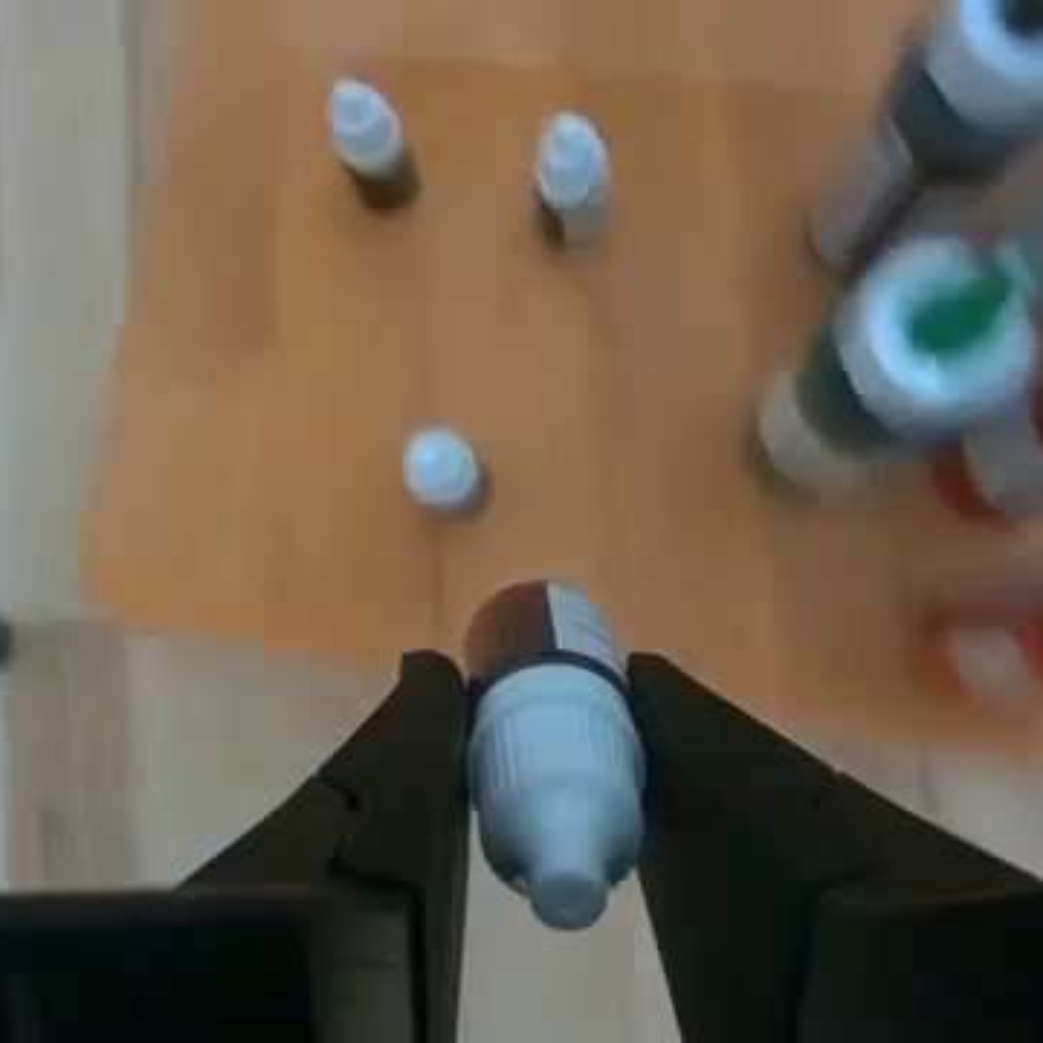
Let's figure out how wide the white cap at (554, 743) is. Around 1.4 cm
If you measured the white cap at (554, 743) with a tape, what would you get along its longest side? Around 2.3 cm
